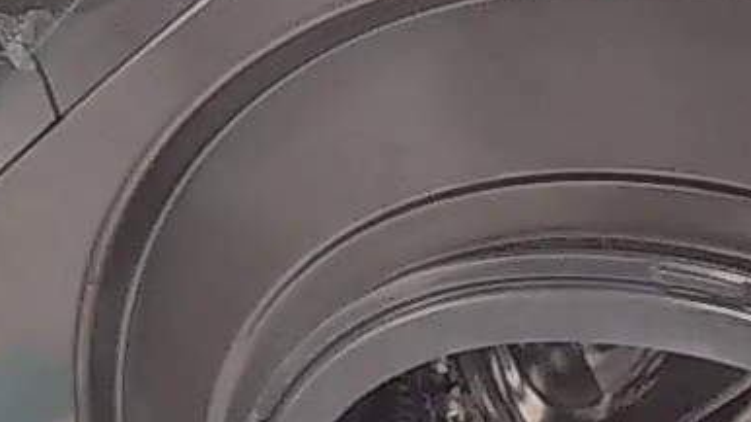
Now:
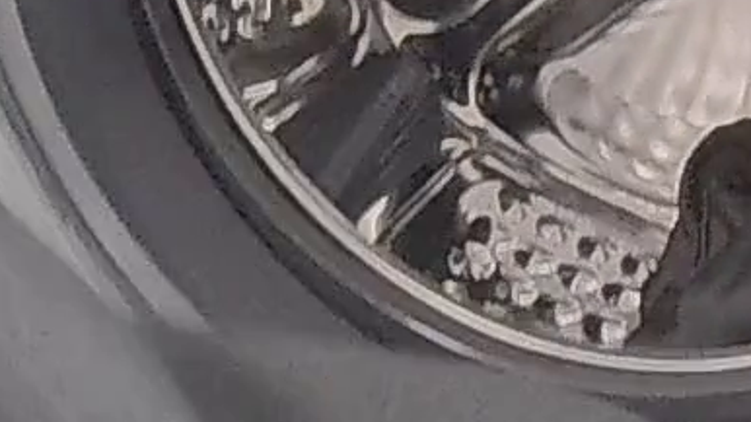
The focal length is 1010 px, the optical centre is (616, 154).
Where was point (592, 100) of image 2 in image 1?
out of view
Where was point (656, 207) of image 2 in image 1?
out of view
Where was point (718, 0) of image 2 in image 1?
out of view
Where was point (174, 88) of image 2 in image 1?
out of view
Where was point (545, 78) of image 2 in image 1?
out of view
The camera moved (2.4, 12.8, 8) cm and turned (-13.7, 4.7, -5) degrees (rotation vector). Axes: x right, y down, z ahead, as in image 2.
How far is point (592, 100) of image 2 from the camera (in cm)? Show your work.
Match in image 1: out of view, so can't triangulate
Estimated depth ~ 56.8 cm
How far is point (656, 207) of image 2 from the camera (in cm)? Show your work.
Match in image 1: out of view, so can't triangulate
Estimated depth ~ 55.5 cm
